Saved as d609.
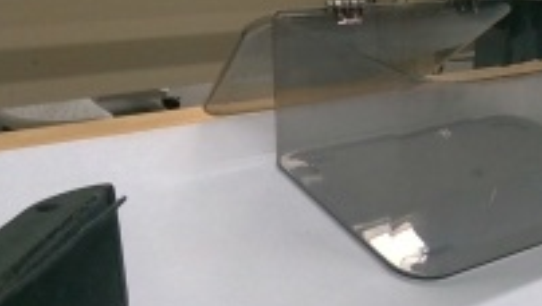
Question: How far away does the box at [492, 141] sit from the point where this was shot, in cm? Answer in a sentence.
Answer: In camera coordinates, the box at [492, 141] has a depth of 24.4 centimetres.

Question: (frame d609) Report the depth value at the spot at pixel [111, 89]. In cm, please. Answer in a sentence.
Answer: Seen from the camera, the spot at pixel [111, 89] lies at a depth of 151.6 centimetres.

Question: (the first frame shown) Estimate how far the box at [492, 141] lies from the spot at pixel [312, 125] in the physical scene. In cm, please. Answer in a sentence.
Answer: A straight line from the spot at pixel [312, 125] to the box at [492, 141] would be 10.7 centimetres long.

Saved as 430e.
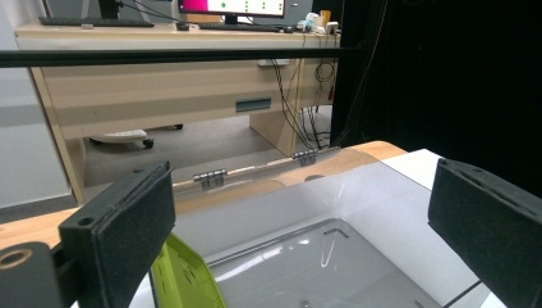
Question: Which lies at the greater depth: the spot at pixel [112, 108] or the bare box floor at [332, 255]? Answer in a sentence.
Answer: Checking the spot at pixel [112, 108] against the bare box floor at [332, 255], the farther from the camera turns out to be the spot at pixel [112, 108].

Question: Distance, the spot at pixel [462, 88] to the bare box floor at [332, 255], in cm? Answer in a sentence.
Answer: Measured in 3D, the distance from the spot at pixel [462, 88] to the bare box floor at [332, 255] is 122.0 centimetres.

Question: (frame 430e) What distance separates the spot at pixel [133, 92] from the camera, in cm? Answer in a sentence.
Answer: The spot at pixel [133, 92] is at a depth of 122.3 centimetres.

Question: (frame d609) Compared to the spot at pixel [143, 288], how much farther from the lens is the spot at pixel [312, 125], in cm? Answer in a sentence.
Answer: The range offset of the spot at pixel [312, 125] beyond the spot at pixel [143, 288] is 5.4 centimetres.

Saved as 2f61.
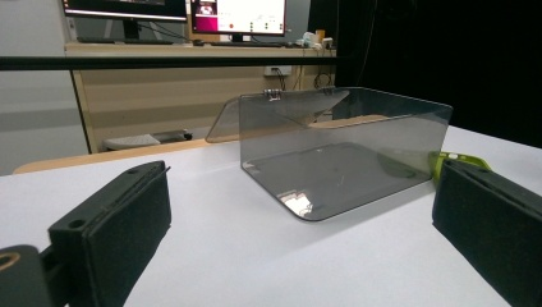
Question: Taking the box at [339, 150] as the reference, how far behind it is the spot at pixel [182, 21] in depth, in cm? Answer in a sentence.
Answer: The range offset of the spot at pixel [182, 21] beyond the box at [339, 150] is 140.4 centimetres.

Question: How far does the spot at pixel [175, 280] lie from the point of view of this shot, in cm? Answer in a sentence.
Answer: Along the camera's viewing axis, the spot at pixel [175, 280] is 20.3 centimetres out.

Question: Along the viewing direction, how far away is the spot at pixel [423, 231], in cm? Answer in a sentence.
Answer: The spot at pixel [423, 231] is at a depth of 26.7 centimetres.

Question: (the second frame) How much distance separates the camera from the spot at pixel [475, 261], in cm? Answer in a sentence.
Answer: The spot at pixel [475, 261] appears at a camera distance of 7.9 centimetres.

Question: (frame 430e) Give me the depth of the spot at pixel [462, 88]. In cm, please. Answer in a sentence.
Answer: Seen from the camera, the spot at pixel [462, 88] lies at a depth of 117.3 centimetres.

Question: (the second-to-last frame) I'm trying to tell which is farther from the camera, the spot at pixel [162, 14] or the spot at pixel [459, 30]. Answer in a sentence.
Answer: Seen from the camera, of the spot at pixel [162, 14] and the spot at pixel [459, 30] the further one is the spot at pixel [162, 14].

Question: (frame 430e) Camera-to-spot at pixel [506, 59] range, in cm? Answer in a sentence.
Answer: The estimated depth of the spot at pixel [506, 59] from the camera is 101.3 centimetres.

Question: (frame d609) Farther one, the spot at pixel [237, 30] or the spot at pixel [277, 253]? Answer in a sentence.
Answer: When the spot at pixel [237, 30] and the spot at pixel [277, 253] are compared by camera distance, the farther is the spot at pixel [237, 30].

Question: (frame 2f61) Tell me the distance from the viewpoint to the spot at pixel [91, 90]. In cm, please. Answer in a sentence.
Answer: From the look of it, the spot at pixel [91, 90] is 122.2 centimetres from the camera.

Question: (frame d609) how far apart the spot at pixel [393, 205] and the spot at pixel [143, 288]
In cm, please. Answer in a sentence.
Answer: The spot at pixel [393, 205] and the spot at pixel [143, 288] sit about 11.9 centimetres from each other.

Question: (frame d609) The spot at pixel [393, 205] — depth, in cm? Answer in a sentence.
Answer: Seen from the camera, the spot at pixel [393, 205] lies at a depth of 25.9 centimetres.

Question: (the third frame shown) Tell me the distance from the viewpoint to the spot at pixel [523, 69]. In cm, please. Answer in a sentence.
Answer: The spot at pixel [523, 69] sits 107.9 centimetres from the camera.

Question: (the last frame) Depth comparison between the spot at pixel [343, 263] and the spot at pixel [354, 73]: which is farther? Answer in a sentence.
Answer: From the camera's viewpoint, the farther of the spot at pixel [343, 263] and the spot at pixel [354, 73] is the spot at pixel [354, 73].

